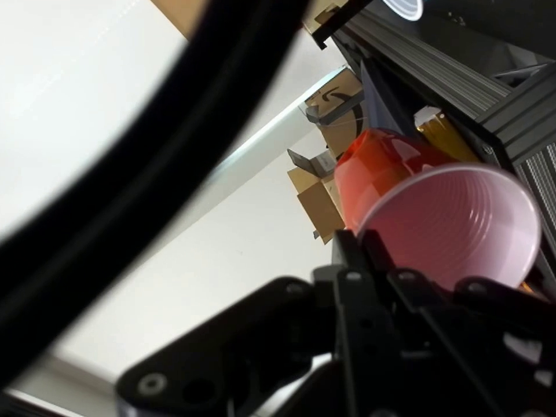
- Need the farther of point (205, 262) and point (448, 240) from the camera.
- It's point (205, 262).
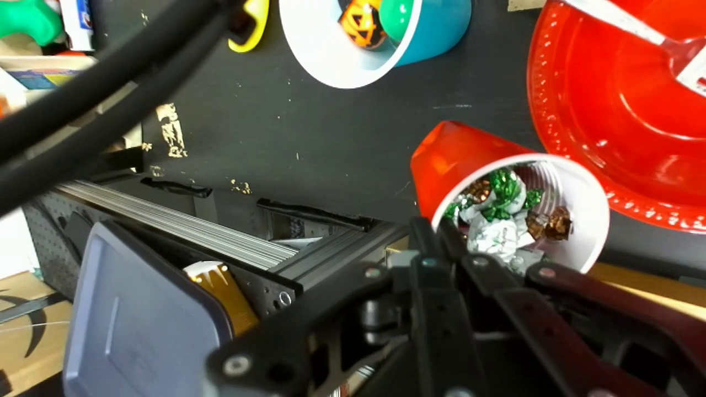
- Need the farther of point (265, 31) and point (419, 344) from the camera.
- It's point (265, 31).
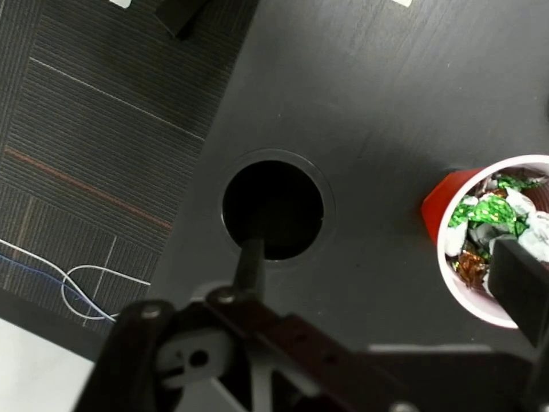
- Need the farther of point (225, 163) and point (247, 348) from the camera.
- It's point (225, 163).
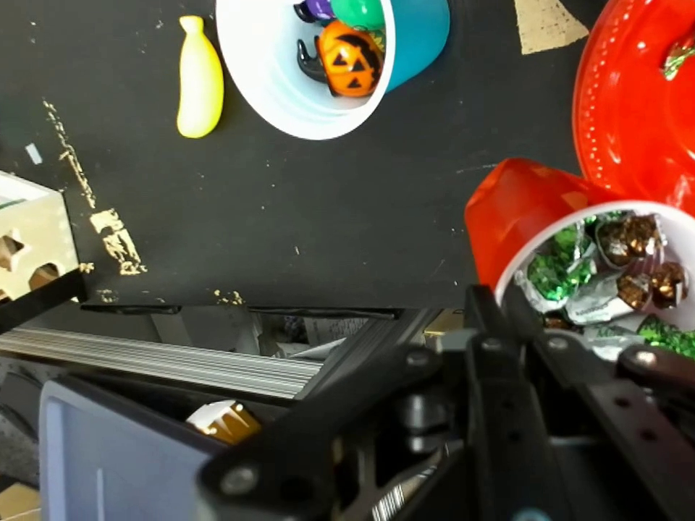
- Need the farther of point (95, 301) and point (48, 69) from the camera.
- It's point (95, 301).
